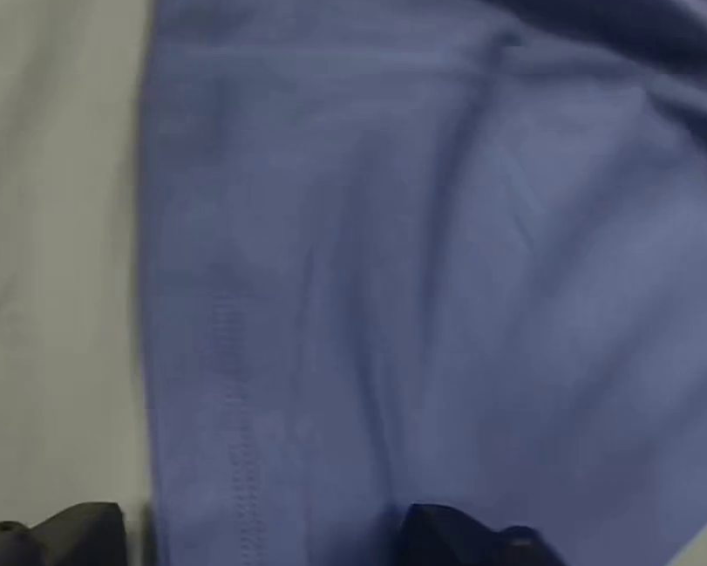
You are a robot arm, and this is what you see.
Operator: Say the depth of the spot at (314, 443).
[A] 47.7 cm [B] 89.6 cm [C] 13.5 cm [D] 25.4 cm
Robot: C
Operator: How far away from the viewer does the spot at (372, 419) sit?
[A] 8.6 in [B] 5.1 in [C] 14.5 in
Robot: B
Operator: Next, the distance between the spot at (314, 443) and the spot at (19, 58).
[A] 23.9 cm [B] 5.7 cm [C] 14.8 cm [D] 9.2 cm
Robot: C
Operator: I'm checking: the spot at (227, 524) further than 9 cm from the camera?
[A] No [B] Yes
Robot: B
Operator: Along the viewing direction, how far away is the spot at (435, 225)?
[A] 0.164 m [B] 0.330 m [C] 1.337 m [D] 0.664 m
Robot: A
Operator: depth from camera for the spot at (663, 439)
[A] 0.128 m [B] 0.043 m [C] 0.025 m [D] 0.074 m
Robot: A
